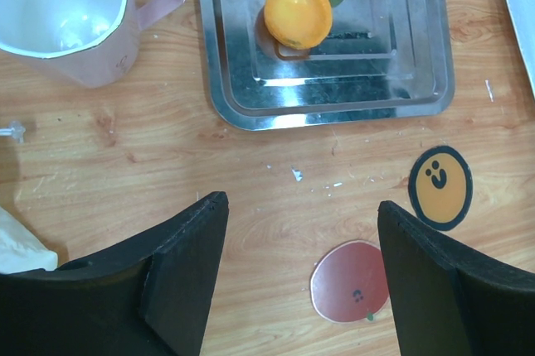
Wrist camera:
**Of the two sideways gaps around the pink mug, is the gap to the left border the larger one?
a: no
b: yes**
a: no

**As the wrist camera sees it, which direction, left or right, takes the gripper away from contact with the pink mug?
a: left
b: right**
b: right

